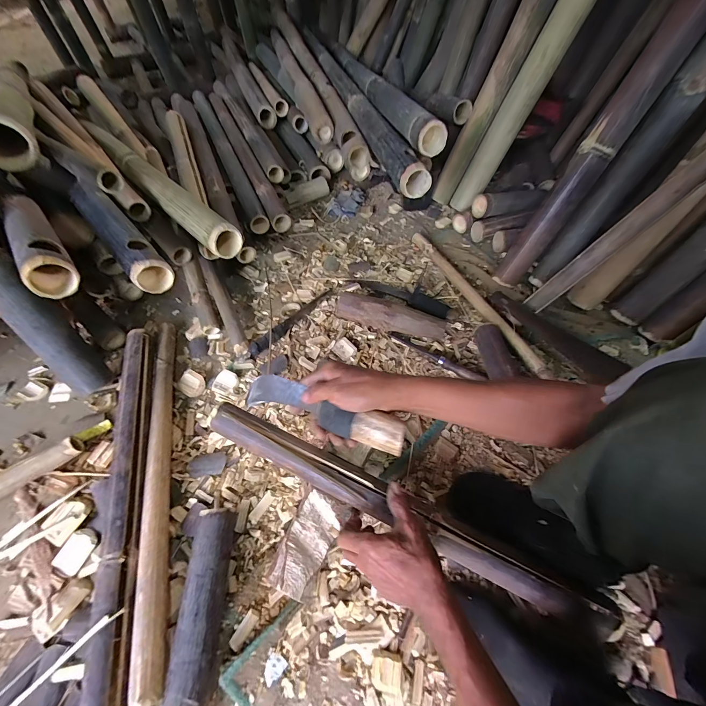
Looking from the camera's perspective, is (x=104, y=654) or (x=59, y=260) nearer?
(x=104, y=654)

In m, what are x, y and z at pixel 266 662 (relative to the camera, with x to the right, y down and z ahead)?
(-0.121, 0.433, 0.425)

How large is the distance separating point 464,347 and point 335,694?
62.2 cm

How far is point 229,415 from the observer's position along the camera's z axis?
1.625 feet

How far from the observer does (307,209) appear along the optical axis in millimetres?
948

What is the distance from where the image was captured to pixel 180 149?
2.947 feet

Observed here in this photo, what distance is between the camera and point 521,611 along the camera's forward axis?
0.43 meters

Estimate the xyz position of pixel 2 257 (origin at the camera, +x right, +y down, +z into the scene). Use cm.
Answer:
(-61.8, -16.9, 53.6)

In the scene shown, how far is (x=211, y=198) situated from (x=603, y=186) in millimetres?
906

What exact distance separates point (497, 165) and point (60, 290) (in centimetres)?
114.0

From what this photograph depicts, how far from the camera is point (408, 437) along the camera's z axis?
58.3 centimetres

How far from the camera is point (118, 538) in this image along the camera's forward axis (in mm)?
463

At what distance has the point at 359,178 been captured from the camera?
1.06 m

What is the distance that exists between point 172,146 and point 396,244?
0.76m

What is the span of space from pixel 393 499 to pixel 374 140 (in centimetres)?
75.9

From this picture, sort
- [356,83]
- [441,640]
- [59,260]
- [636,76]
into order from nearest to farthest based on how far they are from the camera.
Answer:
[441,640]
[59,260]
[636,76]
[356,83]

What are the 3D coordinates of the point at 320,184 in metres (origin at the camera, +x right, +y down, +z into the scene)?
(-0.102, -0.529, 0.954)

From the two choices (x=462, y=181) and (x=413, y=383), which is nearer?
(x=413, y=383)

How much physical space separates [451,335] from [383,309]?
17.6 cm

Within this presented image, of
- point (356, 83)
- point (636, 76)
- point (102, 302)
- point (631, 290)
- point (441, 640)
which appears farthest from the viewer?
point (356, 83)

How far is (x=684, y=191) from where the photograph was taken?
21.25 inches

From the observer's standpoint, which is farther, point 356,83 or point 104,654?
point 356,83

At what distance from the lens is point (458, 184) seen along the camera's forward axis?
3.119 ft
